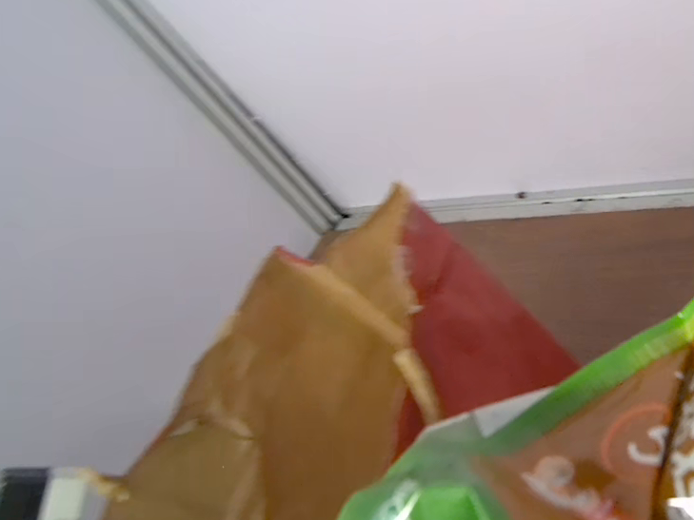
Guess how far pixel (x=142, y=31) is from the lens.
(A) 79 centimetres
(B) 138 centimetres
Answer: (A)
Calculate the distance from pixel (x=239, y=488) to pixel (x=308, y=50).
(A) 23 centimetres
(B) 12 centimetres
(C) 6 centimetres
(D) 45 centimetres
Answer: (D)
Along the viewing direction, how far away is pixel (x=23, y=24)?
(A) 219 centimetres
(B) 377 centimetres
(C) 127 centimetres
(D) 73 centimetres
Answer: (D)
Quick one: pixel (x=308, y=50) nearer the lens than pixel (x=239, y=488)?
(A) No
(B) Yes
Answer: (A)
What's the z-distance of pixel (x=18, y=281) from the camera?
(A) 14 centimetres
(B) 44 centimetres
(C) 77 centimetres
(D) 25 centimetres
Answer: (C)
